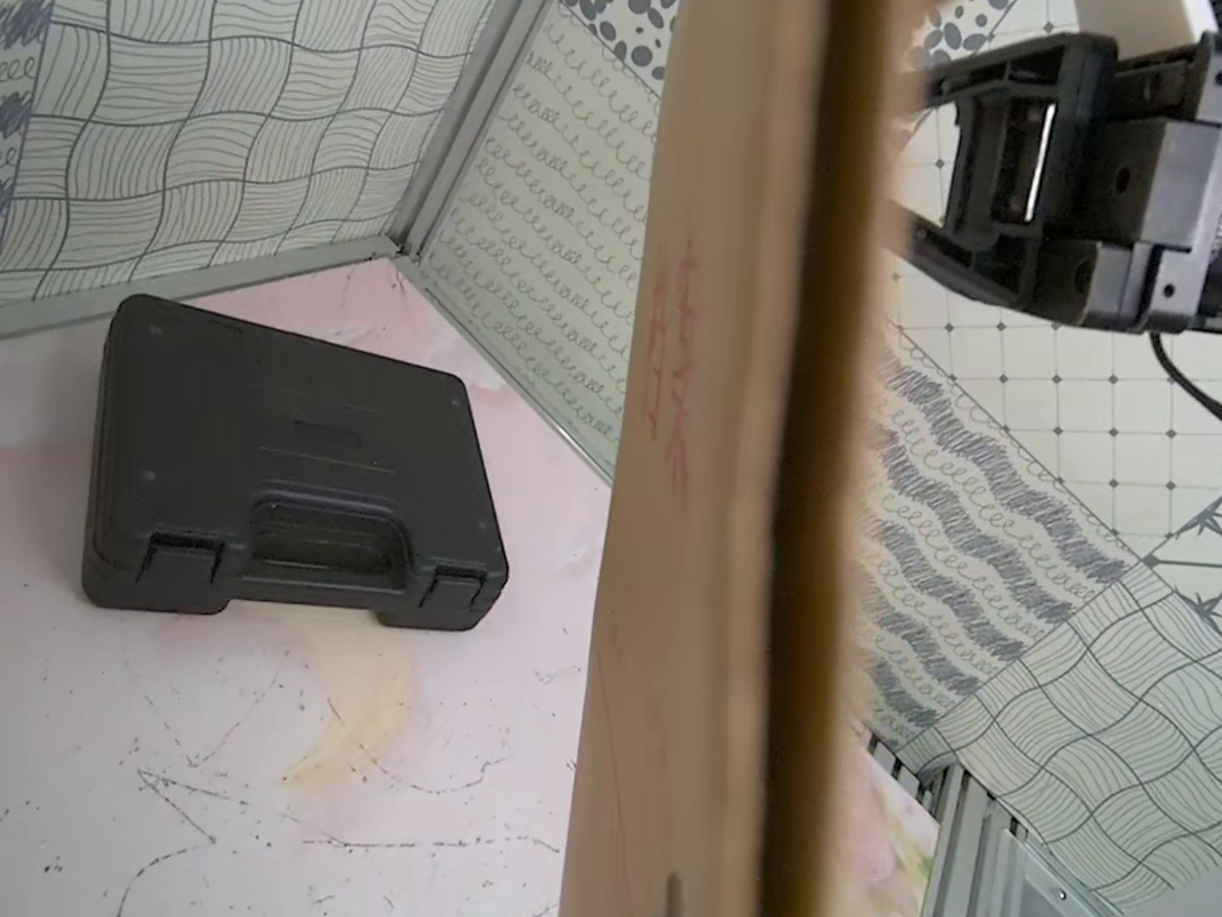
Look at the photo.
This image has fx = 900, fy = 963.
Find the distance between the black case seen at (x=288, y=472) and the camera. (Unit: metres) About 0.533 metres.
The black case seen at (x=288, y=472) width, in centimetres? About 22.7 centimetres.
